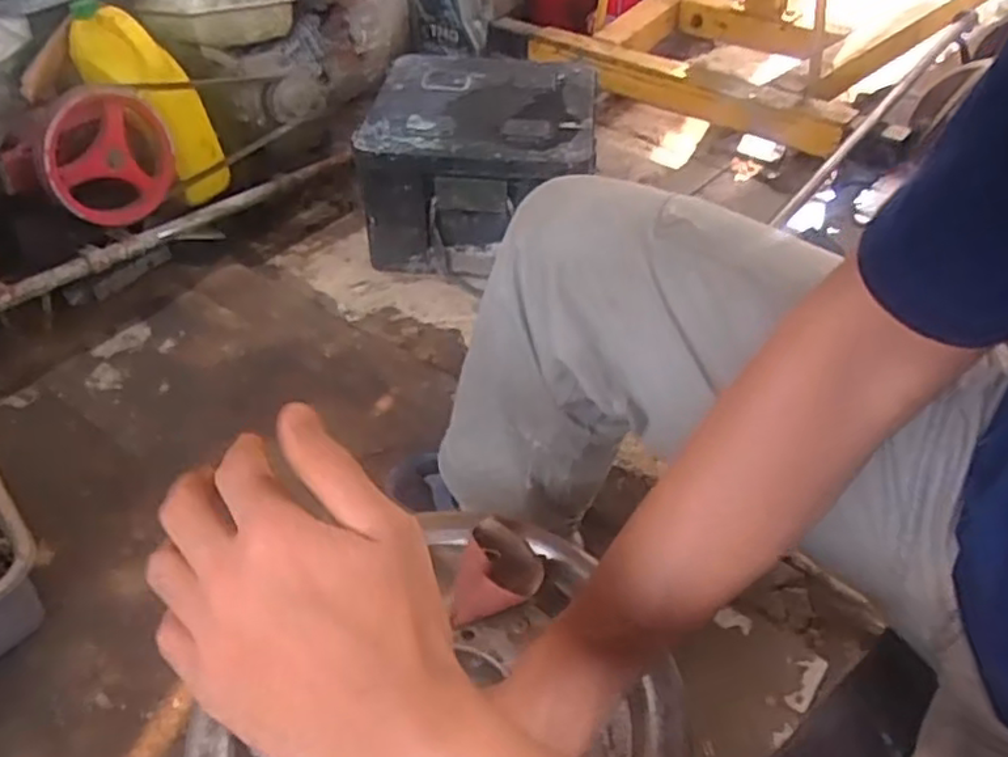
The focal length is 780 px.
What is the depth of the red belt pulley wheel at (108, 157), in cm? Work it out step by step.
Edge pixels: (108, 86), (108, 228)
Physical size ≈ 20.4 cm
Size in the image = 228 - 86 = 142 px
Distance from the camera = focal length × physical size / size in the image = 780 × 20.4 / 142 = 112.1 cm
